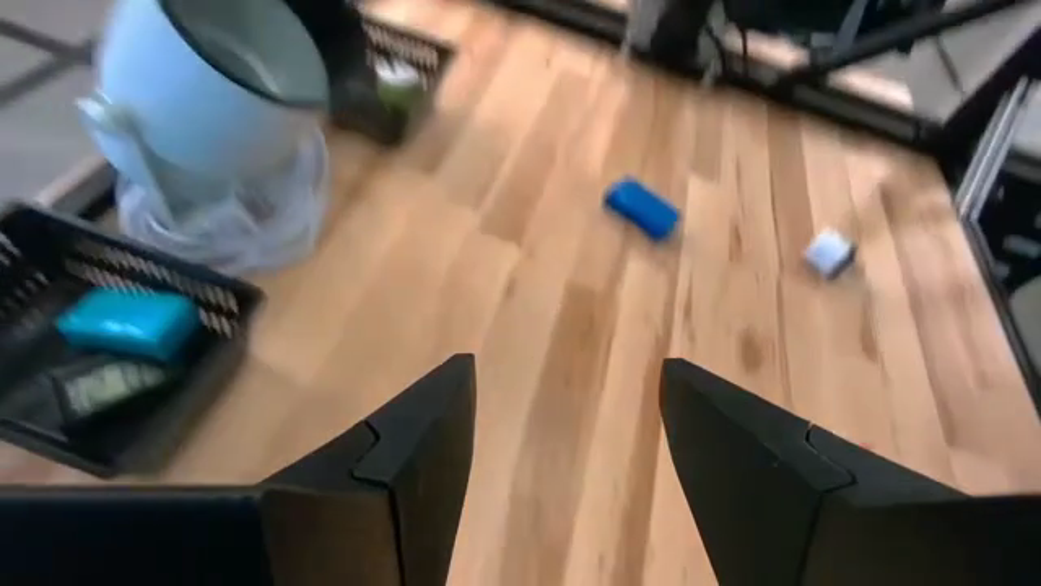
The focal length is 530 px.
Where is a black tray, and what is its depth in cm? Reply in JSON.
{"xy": [62, 259], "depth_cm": 31.4}
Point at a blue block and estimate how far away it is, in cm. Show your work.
Location: (630, 197)
Edges: (611, 185), (672, 229)
Size in pixels = √((672 − 611)² + (229 − 185)²) = 75 px
Real size ≈ 6.5 cm
Depth = focal length × real size ÷ size in pixels = 530 × 6.5 ÷ 75 = 45.9 cm
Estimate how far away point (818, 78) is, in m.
0.628
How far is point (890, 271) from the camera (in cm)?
50.4
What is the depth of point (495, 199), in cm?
45.0
